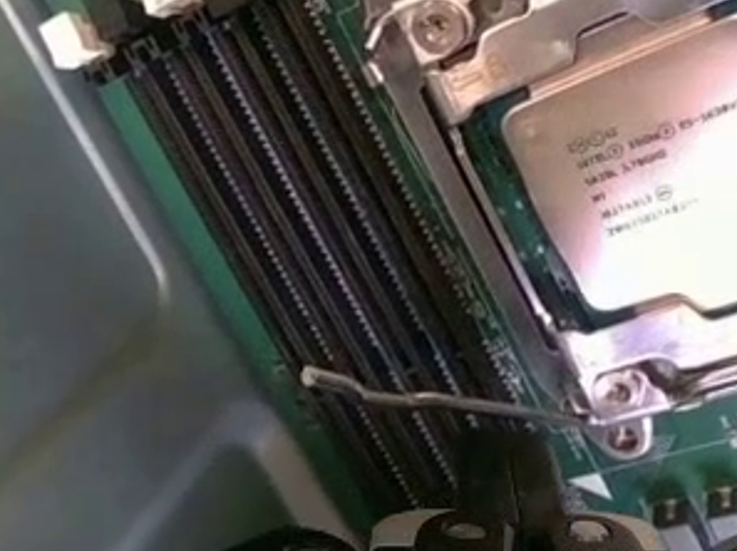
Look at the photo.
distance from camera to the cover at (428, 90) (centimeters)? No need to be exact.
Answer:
About 16 cm from the camera.
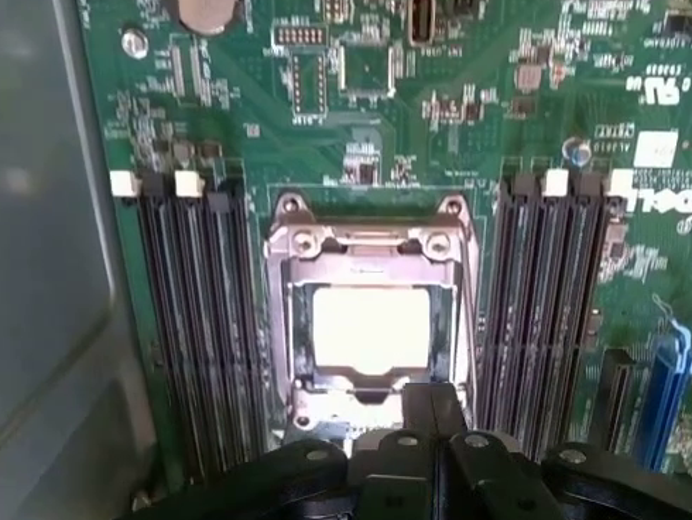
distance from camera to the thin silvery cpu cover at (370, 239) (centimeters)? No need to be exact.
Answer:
About 19 cm from the camera.
